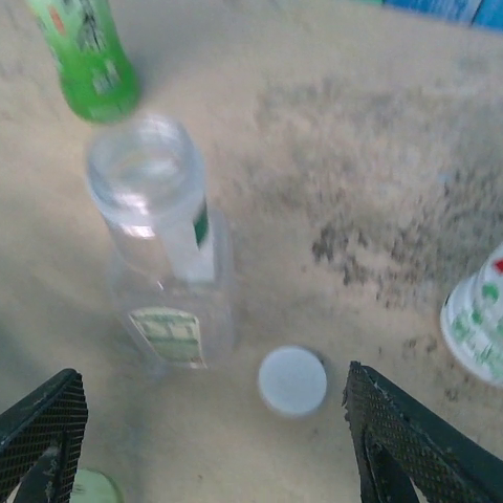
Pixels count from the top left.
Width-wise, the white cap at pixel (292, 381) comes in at 40 millimetres.
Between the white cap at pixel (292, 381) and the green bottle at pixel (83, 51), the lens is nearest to the white cap.
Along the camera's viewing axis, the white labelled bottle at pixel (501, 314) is 194 millimetres out.
